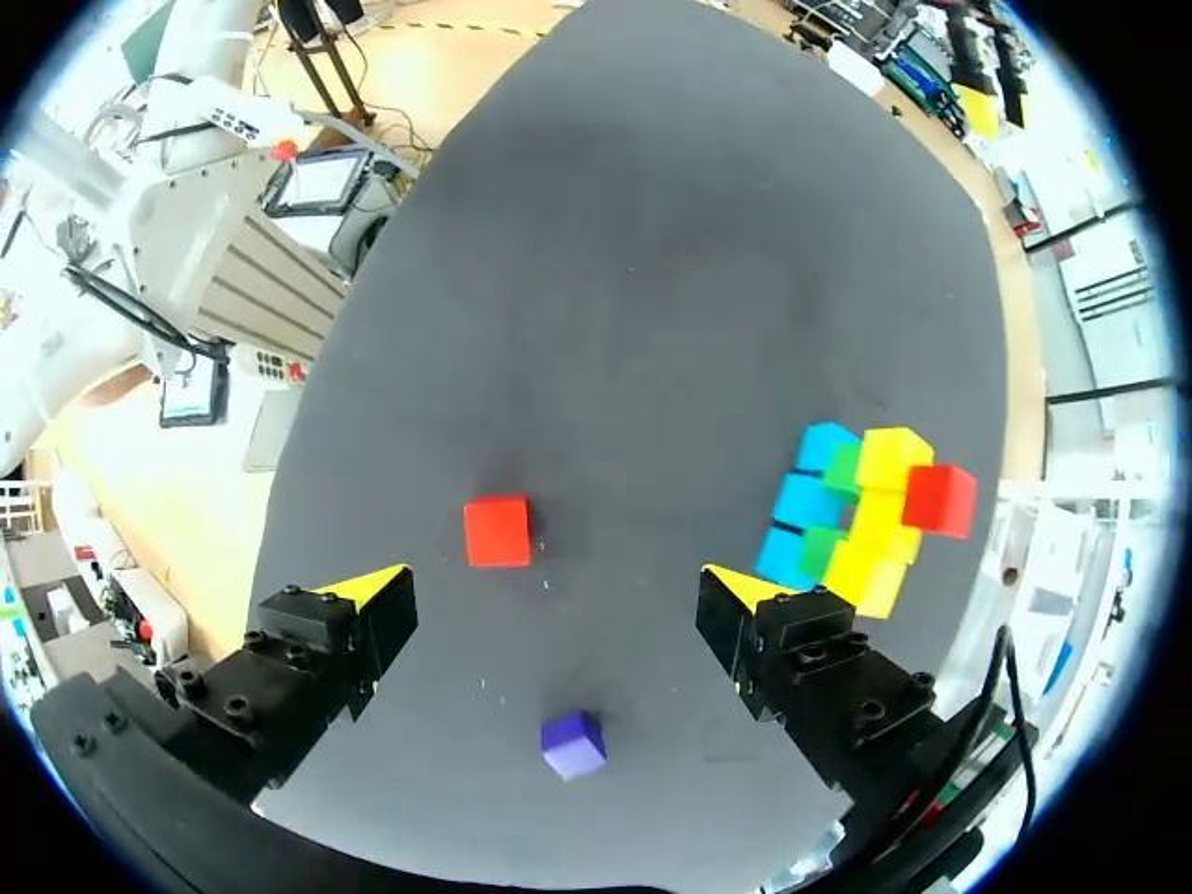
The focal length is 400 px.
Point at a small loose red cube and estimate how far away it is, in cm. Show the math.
Pixel: (494, 529)
Edge pixels: (464, 531), (531, 531)
Size in pixels = 531 − 464 = 67 px
Physical size ≈ 3.2 cm
Depth = focal length × physical size / size in pixels = 400 × 3.2 / 67 = 19.1 cm
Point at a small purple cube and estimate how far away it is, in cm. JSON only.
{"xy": [572, 742], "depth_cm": 17.7}
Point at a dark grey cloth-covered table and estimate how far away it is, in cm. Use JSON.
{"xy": [615, 282], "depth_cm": 22.1}
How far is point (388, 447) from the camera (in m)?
0.208
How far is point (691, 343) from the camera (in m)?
0.223
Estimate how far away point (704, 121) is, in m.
0.234
